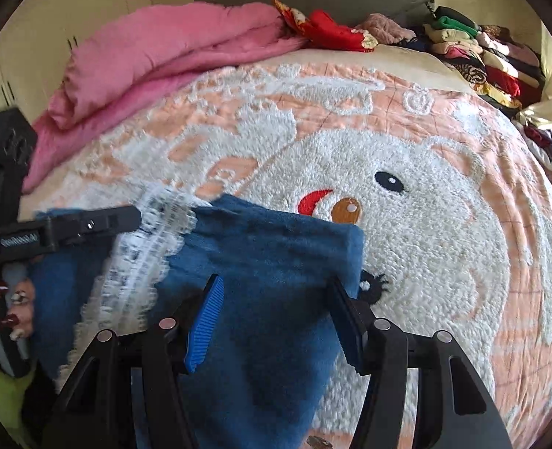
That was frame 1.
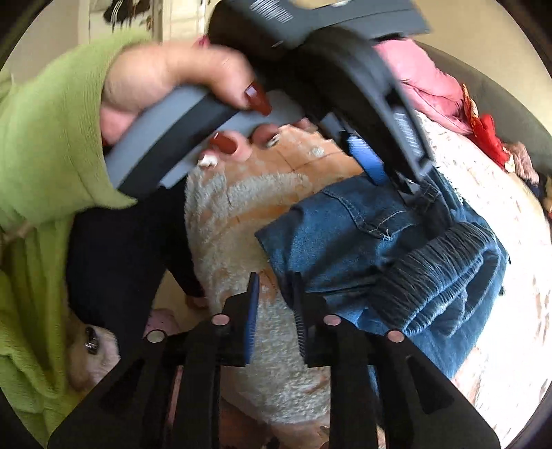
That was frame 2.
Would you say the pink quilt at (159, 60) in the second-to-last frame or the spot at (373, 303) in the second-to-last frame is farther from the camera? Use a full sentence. Ranking the pink quilt at (159, 60) in the second-to-last frame and the spot at (373, 303) in the second-to-last frame by depth, the farther comes out as the pink quilt at (159, 60) in the second-to-last frame.
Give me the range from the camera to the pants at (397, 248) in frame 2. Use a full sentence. The distance between the camera and the pants at (397, 248) in frame 2 comes out to 120mm.
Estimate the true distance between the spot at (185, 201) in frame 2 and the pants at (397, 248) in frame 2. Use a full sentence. The real-world distance between the spot at (185, 201) in frame 2 and the pants at (397, 248) in frame 2 is approximately 239mm.
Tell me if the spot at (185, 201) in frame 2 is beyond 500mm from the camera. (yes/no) No
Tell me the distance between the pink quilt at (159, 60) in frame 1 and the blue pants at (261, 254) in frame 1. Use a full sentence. The direct distance between the pink quilt at (159, 60) in frame 1 and the blue pants at (261, 254) in frame 1 works out to 553mm.
